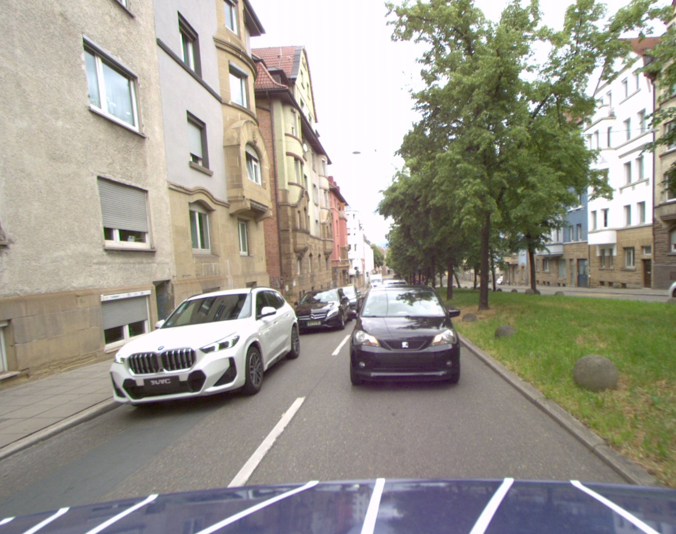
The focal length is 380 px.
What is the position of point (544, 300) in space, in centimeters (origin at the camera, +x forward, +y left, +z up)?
(1561, -912, -145)

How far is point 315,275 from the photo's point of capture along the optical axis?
33331 millimetres

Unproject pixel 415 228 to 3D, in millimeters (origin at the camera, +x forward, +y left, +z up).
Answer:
(18941, -4049, 1919)

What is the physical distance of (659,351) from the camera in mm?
5174

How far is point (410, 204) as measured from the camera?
18818 millimetres

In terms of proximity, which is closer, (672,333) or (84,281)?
(672,333)

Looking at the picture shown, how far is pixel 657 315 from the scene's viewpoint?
8.34 metres

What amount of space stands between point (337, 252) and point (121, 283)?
38729 millimetres

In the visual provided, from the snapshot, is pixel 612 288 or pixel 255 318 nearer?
pixel 255 318

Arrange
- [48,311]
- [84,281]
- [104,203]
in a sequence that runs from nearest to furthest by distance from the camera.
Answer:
[48,311] → [84,281] → [104,203]

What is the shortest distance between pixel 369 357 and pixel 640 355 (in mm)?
4045

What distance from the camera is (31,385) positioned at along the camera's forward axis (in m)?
7.48

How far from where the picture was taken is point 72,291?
872 centimetres

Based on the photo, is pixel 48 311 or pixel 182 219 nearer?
pixel 48 311

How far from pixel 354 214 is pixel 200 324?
6993cm

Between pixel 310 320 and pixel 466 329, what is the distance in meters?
4.89

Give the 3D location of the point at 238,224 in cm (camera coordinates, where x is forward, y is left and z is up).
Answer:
(1809, 438, 190)

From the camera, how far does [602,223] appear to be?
28.7 metres

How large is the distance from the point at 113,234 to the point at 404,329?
27.2 ft

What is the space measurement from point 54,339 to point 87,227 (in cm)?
260

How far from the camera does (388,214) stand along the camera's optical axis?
22.8 meters

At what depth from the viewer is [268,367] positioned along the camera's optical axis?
21.4 ft

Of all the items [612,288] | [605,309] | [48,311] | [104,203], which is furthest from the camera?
[612,288]
